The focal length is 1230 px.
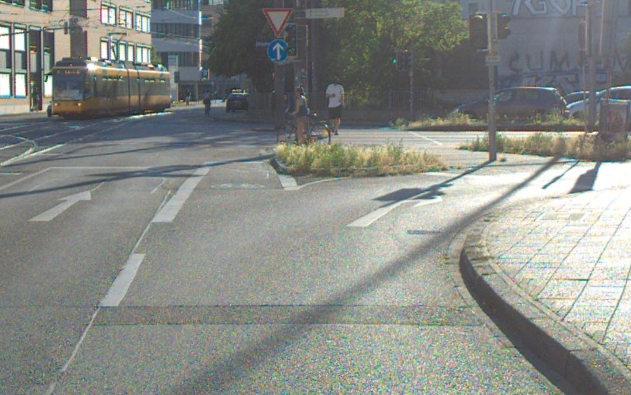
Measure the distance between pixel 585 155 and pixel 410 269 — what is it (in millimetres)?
17294

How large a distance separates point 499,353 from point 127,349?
2.27 m

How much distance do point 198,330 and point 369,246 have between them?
4615mm

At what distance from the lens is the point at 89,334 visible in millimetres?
8040

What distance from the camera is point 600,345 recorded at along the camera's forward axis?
7.14 metres

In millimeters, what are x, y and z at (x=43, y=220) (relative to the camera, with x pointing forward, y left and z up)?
(15012, 3302, -262)

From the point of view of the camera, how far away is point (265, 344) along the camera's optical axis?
25.7 ft

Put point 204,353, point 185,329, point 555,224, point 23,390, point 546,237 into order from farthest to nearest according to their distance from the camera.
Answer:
point 555,224 → point 546,237 → point 185,329 → point 204,353 → point 23,390

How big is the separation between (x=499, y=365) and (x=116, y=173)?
17.1 meters

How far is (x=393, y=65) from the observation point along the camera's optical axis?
5833 centimetres

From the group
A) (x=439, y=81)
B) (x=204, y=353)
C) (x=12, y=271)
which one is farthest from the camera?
(x=439, y=81)

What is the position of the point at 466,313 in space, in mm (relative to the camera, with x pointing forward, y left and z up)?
(8930, -1089, -795)

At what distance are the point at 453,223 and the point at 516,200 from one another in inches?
127

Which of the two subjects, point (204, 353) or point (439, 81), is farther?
point (439, 81)

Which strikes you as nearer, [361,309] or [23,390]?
[23,390]

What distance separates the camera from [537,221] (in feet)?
46.6

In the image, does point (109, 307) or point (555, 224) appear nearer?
point (109, 307)

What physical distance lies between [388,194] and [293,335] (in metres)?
10.7

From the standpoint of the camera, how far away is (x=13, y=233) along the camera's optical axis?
13.7 meters

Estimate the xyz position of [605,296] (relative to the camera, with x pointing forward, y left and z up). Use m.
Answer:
(8.77, -2.06, -0.66)

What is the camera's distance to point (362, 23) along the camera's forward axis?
58877mm

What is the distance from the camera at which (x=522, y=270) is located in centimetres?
999

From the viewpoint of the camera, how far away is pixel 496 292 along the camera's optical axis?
9.49 meters
